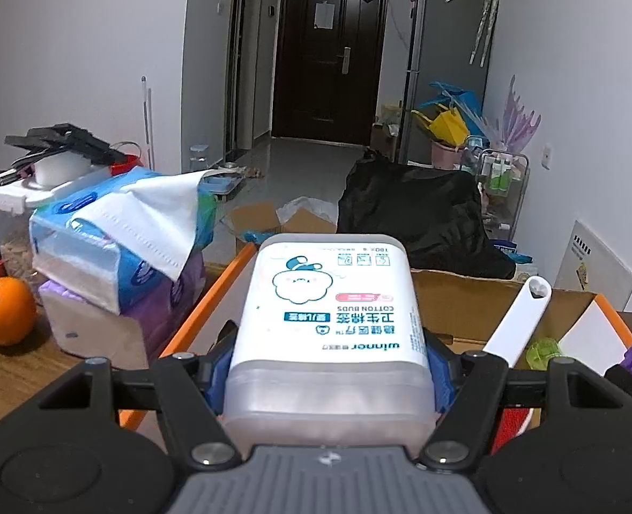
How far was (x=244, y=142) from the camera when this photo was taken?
12.510ft

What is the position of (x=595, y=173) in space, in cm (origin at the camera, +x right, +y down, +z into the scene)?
(95.5, -27.5, 111.0)

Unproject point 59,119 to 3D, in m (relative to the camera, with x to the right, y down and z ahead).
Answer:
(-1.980, -1.018, 2.479)

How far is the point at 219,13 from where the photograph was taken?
8.562 ft

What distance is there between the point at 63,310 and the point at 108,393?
24.5cm

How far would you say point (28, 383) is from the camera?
0.26m

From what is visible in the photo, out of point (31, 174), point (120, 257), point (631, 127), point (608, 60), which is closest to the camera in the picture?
point (120, 257)

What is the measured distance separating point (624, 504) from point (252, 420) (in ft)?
0.26

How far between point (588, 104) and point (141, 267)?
152.7 centimetres

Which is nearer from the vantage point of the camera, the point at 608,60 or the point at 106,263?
the point at 106,263

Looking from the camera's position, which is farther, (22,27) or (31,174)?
(22,27)

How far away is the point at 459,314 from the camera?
0.35 meters

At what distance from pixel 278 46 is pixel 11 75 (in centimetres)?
292.4

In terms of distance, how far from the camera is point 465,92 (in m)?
2.21

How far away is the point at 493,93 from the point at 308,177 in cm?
163.8

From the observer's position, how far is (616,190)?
0.97 metres

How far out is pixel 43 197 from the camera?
0.932 feet

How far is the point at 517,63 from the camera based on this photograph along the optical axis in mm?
1889

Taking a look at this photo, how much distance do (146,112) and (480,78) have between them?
2.34m

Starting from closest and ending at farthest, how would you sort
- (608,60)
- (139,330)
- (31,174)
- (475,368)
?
(475,368) → (139,330) → (31,174) → (608,60)

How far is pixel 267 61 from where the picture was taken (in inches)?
159.14

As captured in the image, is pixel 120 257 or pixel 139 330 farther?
pixel 139 330

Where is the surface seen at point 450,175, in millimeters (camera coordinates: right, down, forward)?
(478, -288, 1350)
